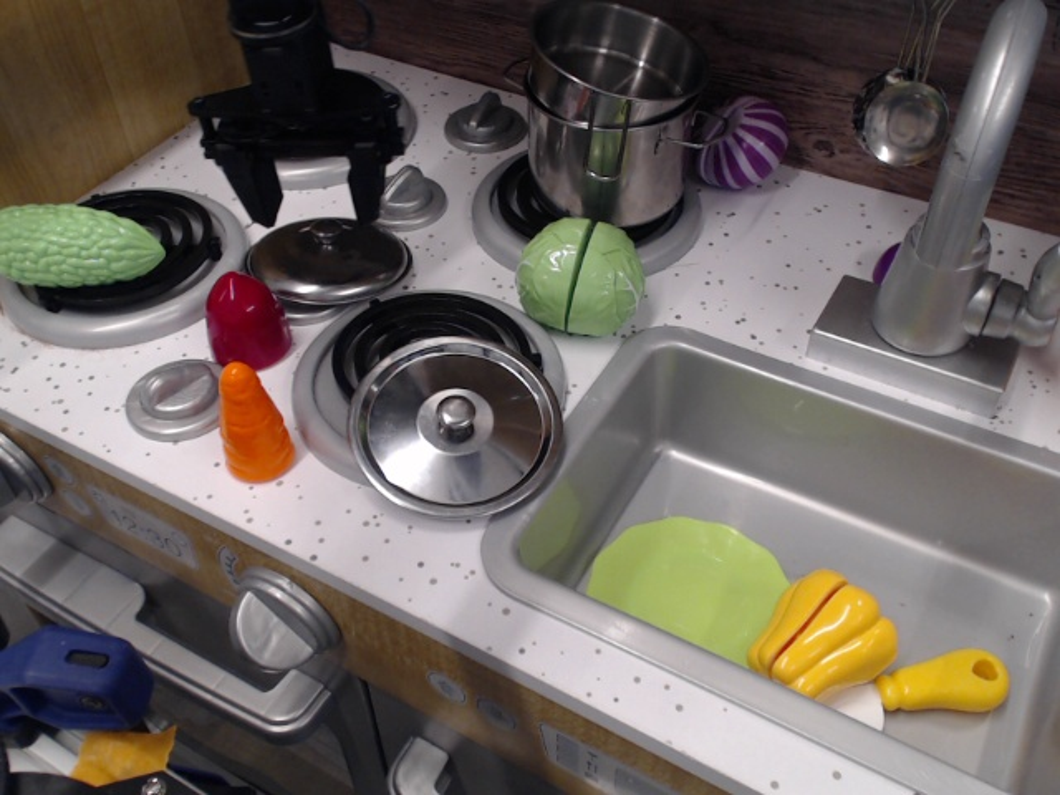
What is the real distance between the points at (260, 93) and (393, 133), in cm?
6.4
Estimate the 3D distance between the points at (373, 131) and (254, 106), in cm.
5.8
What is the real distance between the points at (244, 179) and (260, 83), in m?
0.055
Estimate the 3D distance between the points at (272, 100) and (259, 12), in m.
0.043
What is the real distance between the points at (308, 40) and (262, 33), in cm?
2.6
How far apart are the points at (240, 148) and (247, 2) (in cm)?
7.7
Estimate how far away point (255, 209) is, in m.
0.517
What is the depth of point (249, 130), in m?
0.504
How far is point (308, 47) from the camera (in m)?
0.461
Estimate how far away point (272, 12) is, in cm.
44.0
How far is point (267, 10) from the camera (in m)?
0.439
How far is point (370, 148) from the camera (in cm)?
48.5
